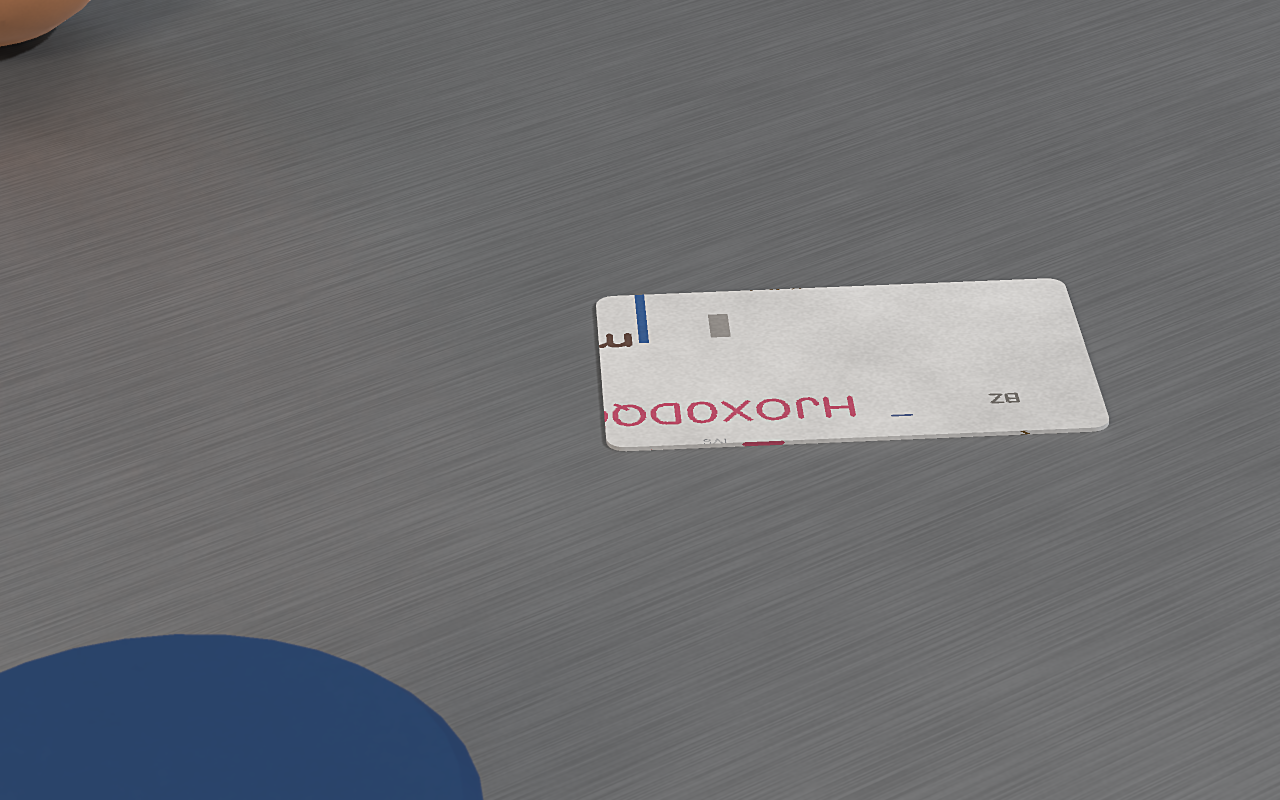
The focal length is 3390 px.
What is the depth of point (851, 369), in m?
0.595
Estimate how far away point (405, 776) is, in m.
0.328
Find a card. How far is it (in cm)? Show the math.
Location: (844, 365)
Endpoints: (601, 374), (1087, 354)
Span in pixels = √((1087 - 601)² + (374 - 354)²) = 486 px
True span ≈ 8.6 cm
Distance = focal length × true span / span in pixels = 3390 × 8.6 / 486 = 60.0 cm
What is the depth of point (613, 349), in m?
0.603
